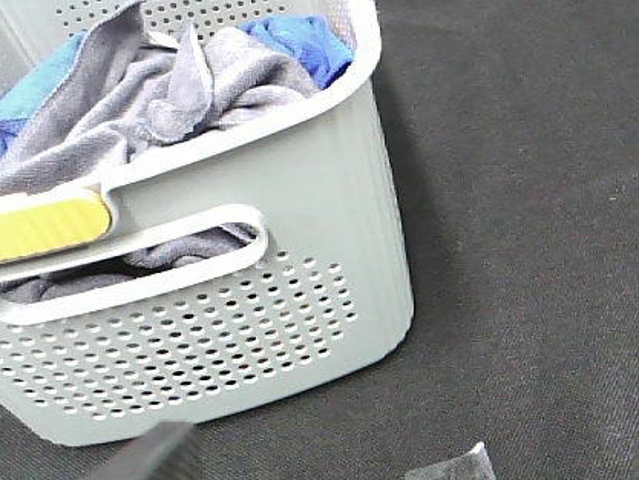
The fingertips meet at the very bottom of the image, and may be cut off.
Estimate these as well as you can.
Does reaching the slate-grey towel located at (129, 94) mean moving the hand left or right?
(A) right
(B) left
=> (B)
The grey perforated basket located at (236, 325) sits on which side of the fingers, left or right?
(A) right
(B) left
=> (B)
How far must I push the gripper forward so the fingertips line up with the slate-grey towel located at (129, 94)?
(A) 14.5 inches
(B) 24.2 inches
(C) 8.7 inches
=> (A)
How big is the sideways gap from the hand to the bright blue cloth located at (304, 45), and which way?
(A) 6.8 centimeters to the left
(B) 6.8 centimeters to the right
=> (A)
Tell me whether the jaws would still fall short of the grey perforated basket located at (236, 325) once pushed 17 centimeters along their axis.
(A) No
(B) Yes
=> (B)
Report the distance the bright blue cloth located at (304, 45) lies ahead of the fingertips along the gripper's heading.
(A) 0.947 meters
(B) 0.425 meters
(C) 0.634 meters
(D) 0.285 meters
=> (B)
